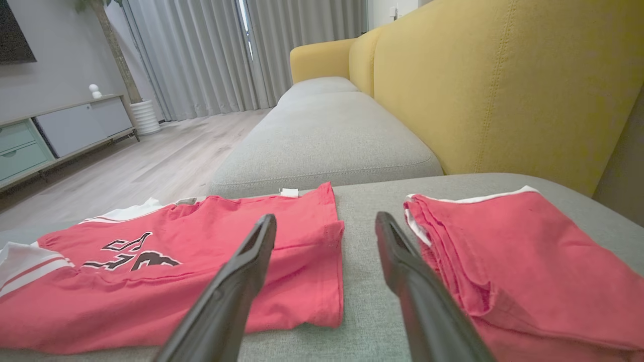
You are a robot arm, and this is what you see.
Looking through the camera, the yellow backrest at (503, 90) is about 42 cm away.
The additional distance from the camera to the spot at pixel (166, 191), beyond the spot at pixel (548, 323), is 124 cm.
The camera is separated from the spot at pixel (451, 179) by 39 cm.
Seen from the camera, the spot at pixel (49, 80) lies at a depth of 200 cm.
